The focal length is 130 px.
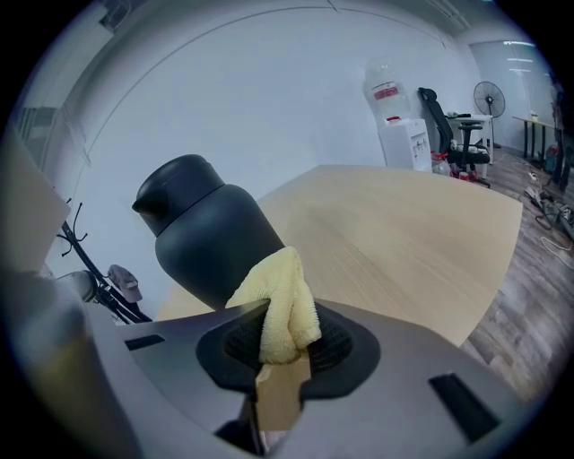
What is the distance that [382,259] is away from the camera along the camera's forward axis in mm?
168

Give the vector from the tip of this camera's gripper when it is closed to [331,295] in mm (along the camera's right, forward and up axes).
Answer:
(64, 60, -32)

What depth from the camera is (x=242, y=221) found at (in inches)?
4.58

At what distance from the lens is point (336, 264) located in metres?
0.204

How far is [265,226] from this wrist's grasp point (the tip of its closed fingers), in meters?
0.069

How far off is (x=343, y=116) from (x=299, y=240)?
3.664 feet

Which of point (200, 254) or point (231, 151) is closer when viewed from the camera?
point (200, 254)

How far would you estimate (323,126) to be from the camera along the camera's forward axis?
846 mm

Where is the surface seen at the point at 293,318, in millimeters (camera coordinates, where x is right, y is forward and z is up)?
(4, 92, -65)

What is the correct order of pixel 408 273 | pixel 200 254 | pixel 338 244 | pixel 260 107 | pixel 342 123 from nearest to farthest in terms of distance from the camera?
pixel 200 254
pixel 408 273
pixel 338 244
pixel 260 107
pixel 342 123

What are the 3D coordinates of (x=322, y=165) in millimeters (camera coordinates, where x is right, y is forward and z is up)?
(244, 907, 471)

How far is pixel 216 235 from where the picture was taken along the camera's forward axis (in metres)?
0.103

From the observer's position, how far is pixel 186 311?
0.298 meters

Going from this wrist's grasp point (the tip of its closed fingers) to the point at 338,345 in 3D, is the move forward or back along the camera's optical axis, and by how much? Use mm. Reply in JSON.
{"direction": "back", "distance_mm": 43}

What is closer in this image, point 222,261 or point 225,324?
point 225,324

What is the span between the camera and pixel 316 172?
2.599ft

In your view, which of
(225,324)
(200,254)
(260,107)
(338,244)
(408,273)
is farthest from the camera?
(260,107)

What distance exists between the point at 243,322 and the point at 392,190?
1.255 feet

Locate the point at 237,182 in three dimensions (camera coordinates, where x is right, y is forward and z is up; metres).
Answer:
(-0.369, 0.923, 0.353)

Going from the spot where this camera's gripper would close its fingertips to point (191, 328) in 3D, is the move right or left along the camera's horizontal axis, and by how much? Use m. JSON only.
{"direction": "left", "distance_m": 0.043}

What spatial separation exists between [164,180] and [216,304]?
0.129m

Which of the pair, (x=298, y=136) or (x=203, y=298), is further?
(x=298, y=136)

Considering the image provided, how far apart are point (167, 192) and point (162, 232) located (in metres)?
0.035

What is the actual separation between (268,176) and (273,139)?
26.2cm

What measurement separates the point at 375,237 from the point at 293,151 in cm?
90.9

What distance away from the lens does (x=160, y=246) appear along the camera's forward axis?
0.094m

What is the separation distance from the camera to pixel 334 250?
9.07 inches
